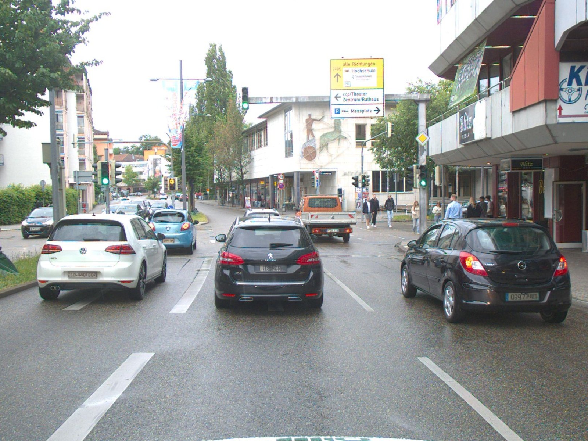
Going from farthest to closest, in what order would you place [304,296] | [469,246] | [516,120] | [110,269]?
[516,120] → [110,269] → [304,296] → [469,246]

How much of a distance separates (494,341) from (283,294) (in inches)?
120

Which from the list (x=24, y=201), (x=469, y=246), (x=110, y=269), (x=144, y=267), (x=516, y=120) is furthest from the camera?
(x=24, y=201)

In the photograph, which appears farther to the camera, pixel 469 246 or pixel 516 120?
pixel 516 120

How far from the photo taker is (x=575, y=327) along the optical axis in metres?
8.24

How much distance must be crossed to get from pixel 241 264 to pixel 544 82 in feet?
27.5

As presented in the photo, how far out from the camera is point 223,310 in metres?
9.44

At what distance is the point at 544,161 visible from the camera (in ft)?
70.0

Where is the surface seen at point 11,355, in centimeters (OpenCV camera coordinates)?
(-310, 141, 650)

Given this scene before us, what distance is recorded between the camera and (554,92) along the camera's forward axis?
510 inches

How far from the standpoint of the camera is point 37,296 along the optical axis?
10847 millimetres

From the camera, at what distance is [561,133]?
1337 centimetres

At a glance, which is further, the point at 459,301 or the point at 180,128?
the point at 180,128

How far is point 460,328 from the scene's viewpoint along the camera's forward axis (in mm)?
8134

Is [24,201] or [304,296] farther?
[24,201]

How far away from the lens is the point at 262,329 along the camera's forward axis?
854 centimetres

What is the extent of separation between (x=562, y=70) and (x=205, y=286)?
896 cm

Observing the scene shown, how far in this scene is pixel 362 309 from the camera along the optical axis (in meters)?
9.59

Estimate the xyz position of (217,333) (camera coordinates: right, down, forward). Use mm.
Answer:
(-995, 1393, 7681)

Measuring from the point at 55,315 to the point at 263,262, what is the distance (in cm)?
345

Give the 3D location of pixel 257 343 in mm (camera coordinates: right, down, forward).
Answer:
(-530, 1717, 8678)

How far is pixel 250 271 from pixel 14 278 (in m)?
6.18

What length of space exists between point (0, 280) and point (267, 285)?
251 inches
